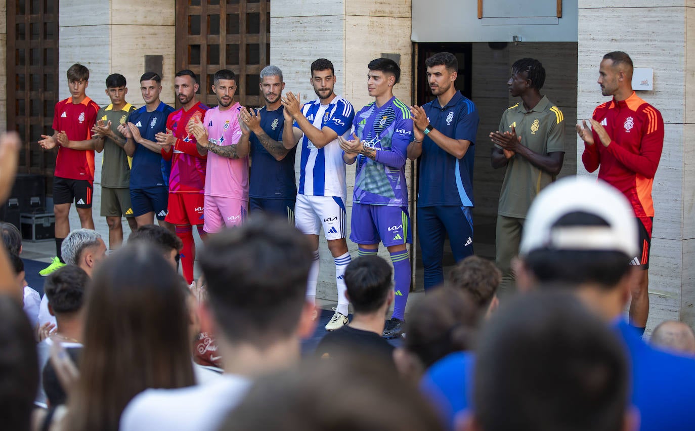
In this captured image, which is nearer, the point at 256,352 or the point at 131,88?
the point at 256,352

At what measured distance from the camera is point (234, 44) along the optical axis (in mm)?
17484

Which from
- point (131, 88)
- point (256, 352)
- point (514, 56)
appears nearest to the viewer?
point (256, 352)

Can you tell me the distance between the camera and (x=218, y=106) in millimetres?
14602

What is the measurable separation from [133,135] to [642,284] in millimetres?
6214

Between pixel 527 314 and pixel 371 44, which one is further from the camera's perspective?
pixel 371 44

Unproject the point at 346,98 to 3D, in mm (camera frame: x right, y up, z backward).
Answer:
(-11, 1032, -14781)

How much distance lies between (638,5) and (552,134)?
1.11m

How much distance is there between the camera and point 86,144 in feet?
54.6

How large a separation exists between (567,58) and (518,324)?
19639 mm

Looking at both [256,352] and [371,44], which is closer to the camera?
[256,352]

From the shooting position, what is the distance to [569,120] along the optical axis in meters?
21.9

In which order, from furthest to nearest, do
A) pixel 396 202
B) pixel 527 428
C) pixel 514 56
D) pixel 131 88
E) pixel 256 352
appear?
1. pixel 514 56
2. pixel 131 88
3. pixel 396 202
4. pixel 256 352
5. pixel 527 428

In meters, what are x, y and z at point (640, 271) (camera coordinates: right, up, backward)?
(1.90, -0.37, -10.83)

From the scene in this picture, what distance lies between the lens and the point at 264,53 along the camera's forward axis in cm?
1705

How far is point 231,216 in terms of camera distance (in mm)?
14367

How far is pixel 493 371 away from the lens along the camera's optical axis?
2523 millimetres

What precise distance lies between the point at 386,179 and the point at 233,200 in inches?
79.3

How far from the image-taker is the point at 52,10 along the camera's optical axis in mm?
21953

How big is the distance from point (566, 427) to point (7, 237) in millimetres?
7207

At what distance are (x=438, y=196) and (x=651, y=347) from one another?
892cm

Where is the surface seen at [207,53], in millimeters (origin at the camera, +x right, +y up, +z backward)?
(-1506, 1733, -17906)

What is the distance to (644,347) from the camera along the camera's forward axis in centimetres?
367
